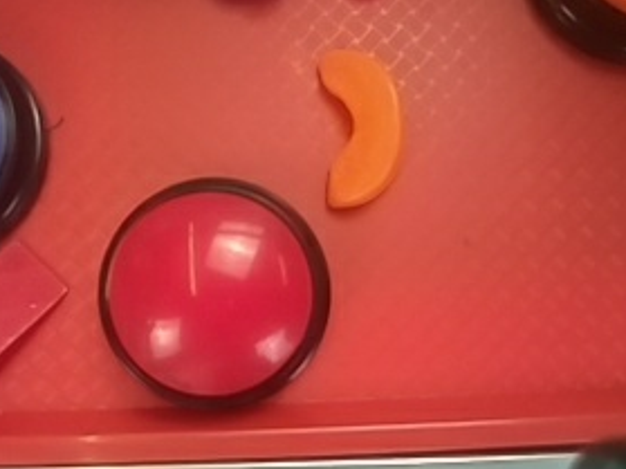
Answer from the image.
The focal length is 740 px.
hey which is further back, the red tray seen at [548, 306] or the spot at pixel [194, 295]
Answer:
the red tray seen at [548, 306]
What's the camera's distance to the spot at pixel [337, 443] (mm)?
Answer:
277 millimeters
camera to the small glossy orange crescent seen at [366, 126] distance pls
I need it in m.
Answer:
0.285 meters
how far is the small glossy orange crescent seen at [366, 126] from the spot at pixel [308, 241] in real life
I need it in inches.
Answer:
1.9 inches
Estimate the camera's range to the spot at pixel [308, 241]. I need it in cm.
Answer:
27.6 centimeters
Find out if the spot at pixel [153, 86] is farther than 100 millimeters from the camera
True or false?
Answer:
true
